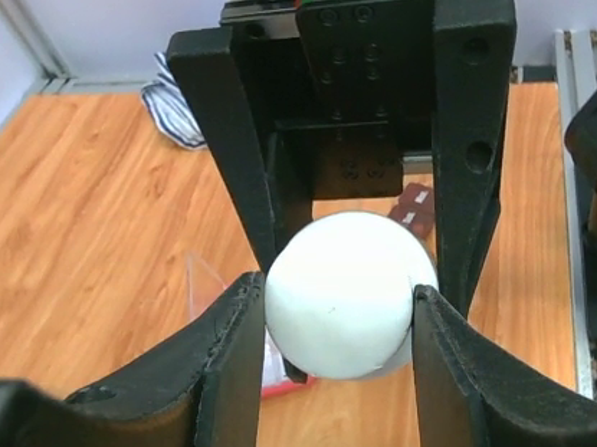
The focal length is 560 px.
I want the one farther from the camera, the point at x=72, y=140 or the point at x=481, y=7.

The point at x=72, y=140

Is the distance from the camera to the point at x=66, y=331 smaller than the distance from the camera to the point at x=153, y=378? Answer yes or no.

No

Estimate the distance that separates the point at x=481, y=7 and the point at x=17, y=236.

24.2 in

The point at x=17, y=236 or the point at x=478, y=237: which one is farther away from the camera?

The point at x=17, y=236

